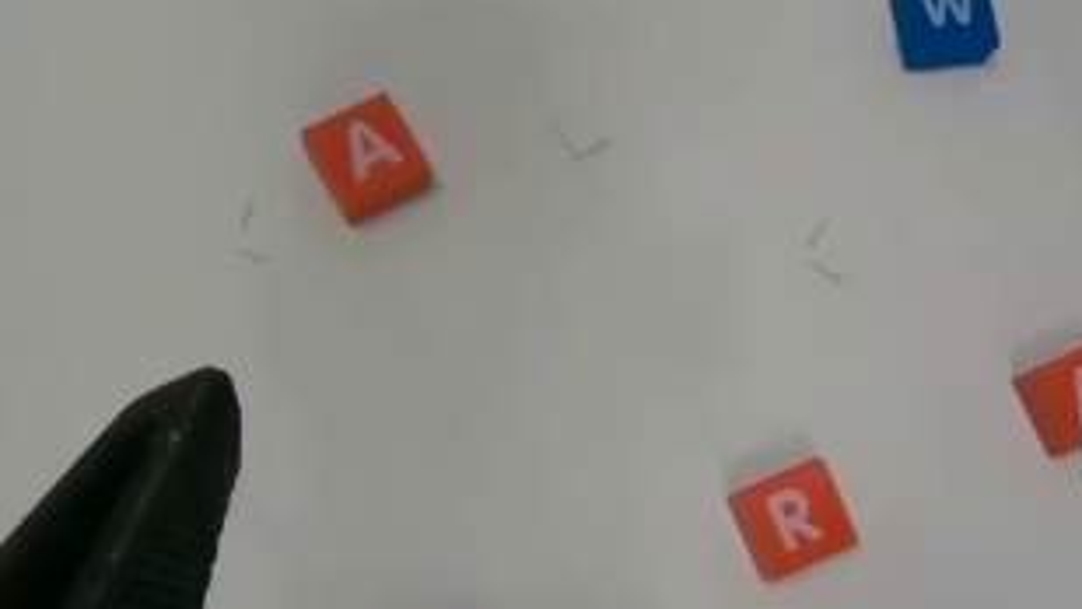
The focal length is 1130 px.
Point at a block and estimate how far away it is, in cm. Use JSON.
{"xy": [365, 155], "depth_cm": 34.5}
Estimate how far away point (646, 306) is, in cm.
36.6
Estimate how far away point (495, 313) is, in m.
0.358
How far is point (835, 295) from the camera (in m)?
0.376
